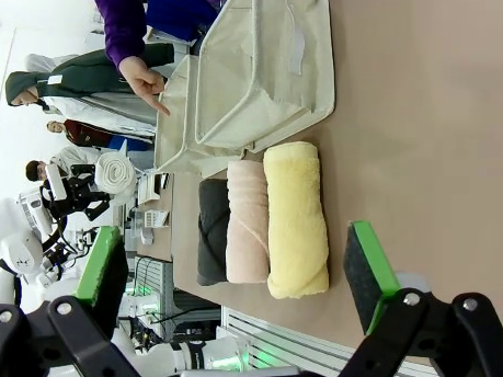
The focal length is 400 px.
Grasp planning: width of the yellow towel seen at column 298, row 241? 0.075 metres
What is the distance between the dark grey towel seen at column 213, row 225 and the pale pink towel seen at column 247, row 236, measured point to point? 0.147 metres
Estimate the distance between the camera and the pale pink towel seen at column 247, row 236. 0.640 metres
